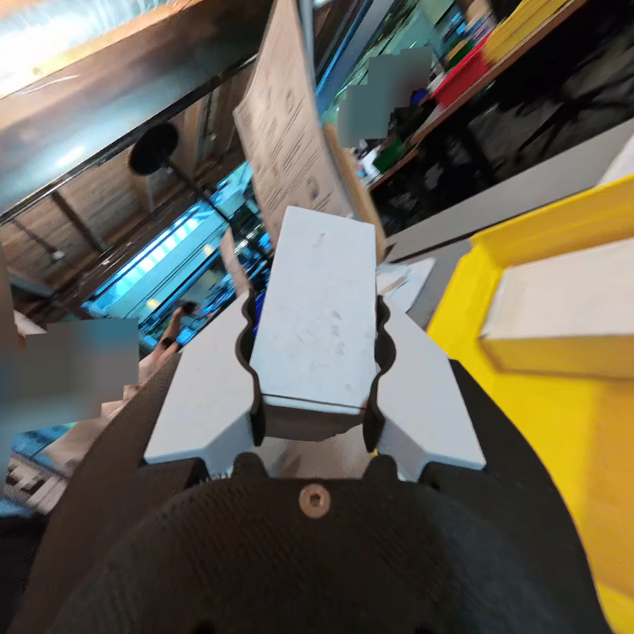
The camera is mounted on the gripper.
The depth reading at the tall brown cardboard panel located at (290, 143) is 0.473 meters.
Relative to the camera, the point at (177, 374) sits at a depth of 0.082 meters.
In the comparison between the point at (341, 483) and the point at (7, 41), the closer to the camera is the point at (341, 483).
